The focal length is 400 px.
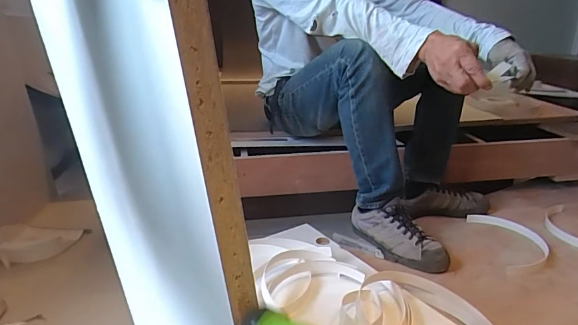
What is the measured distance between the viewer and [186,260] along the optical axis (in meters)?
0.287

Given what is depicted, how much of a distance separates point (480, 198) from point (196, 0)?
106.1cm

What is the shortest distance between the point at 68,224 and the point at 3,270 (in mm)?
240

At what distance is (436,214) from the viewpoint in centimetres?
107.3

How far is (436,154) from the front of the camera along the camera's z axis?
1055 mm

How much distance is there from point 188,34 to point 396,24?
61.9cm

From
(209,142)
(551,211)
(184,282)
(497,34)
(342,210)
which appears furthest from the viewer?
(342,210)

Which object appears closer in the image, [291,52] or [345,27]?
[345,27]

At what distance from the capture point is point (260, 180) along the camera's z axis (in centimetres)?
112.1

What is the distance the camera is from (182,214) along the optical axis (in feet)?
0.844

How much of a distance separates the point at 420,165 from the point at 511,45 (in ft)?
1.175

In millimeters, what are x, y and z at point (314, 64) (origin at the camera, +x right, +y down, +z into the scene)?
(60, -228, 925)

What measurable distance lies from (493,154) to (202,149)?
3.623 ft

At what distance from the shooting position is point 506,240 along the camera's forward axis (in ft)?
3.099

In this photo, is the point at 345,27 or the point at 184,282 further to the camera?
the point at 345,27

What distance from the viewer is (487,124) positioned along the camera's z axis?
1189 mm

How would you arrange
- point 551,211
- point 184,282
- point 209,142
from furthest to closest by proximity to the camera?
point 551,211, point 184,282, point 209,142

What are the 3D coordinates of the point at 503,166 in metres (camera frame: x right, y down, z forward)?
(0.616, 0.012, 1.135)

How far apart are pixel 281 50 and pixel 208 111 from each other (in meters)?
0.938

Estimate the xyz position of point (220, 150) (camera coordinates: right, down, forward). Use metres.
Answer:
(-0.037, -0.007, 0.215)

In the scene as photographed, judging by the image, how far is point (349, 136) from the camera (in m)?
0.875

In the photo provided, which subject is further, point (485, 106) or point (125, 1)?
point (485, 106)

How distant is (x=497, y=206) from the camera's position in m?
1.092
